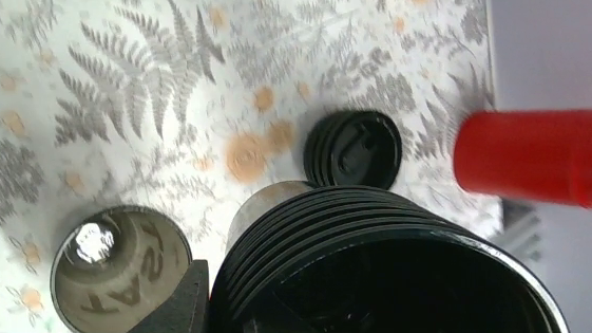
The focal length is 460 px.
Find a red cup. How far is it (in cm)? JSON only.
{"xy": [523, 150], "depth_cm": 49.1}
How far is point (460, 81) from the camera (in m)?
0.55
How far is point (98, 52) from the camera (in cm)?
33.9
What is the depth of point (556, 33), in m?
0.56
